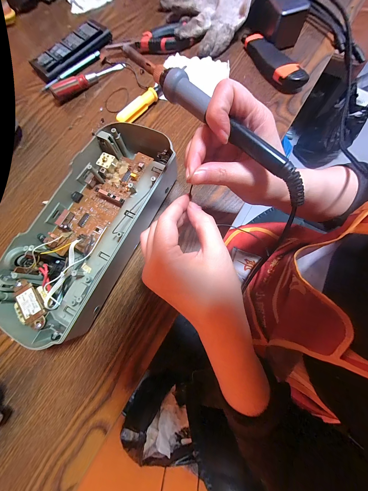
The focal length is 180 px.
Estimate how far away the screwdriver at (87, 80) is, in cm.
33.5
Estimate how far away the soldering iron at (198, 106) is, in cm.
14.9
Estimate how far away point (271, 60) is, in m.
0.307
